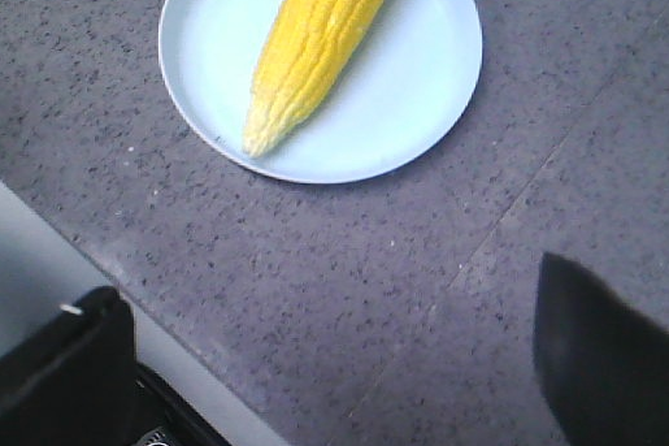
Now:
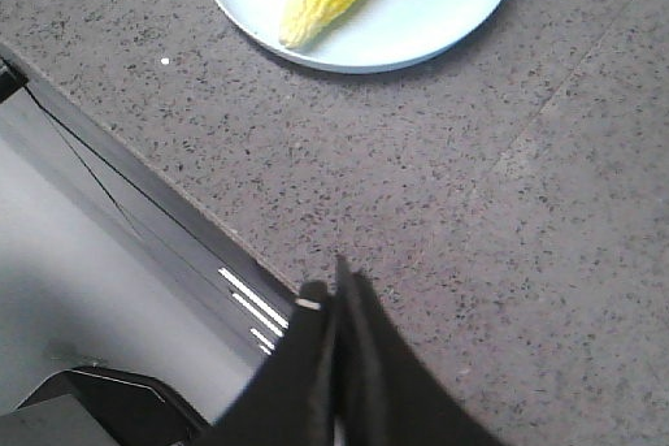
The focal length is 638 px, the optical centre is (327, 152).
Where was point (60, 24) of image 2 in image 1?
[17, 119]
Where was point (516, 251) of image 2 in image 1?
[470, 372]
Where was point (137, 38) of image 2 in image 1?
[97, 136]
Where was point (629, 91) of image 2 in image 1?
[587, 200]
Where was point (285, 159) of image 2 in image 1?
[248, 272]
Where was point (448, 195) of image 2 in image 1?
[408, 312]
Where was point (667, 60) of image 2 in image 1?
[625, 166]
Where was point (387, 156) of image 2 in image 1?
[349, 270]
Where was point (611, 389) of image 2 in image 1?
out of view
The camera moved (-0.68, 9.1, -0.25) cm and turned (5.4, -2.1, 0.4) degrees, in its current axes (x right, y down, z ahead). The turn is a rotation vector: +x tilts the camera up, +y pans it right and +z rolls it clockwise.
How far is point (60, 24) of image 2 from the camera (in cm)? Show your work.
Match in image 1: (17, 119)
Lens distortion: small
Corrected for the turn = (17, 119) rotated by (-5.4, 2.1, -0.4) degrees = (45, 181)
Disparity in y = 181 − 24 = 157 px
Pixels from centre = 181 − 152 = 29 px
Depth = (focal length × move down − pixels from centre × move ahead) / disparity = (638 × 9.1 − 29 × (-0.25)) / 157 = (5805.8 − (-7.25)) / 157 = 5813.05 / 157 = 37.0 cm
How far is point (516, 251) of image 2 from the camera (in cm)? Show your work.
Match in image 1: (470, 372)
Lens distortion: small
Corrected for the turn = (470, 372) rotated by (-5.4, 2.1, -0.4) degrees = (503, 443)
Disparity in y = 443 − 251 = 192 px
Pixels from centre = 443 − 152 = 291 px
Depth = (focal length × move down − pixels from centre × move ahead) / disparity = (638 × 9.1 − 291 × (-0.25)) / 192 = (5805.8 − (-72.75)) / 192 = 5878.55 / 192 = 30.6 cm
